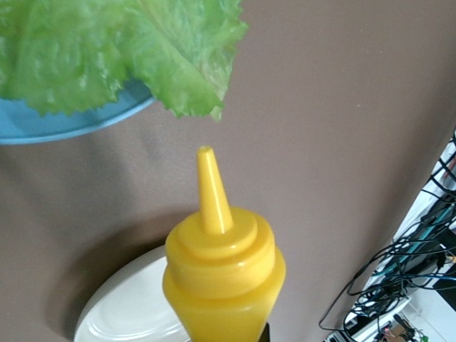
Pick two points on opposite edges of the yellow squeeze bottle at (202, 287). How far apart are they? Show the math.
True span ≈ 3.8 cm
Edges: (164, 278), (272, 305)
Span in pixels = √((272 − 164)² + (305 − 278)²) = 111 px
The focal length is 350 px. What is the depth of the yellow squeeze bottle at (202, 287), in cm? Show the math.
Depth = focal length × true span ÷ span in pixels = 350 × 3.8 ÷ 111 = 12.0 cm
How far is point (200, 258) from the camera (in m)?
0.112
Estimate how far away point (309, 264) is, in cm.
59.3
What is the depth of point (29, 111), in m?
0.168
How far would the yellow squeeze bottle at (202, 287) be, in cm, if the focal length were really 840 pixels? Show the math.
Depth = focal length × true span ÷ span in pixels = 840 × 3.8 ÷ 111 = 28.8 cm
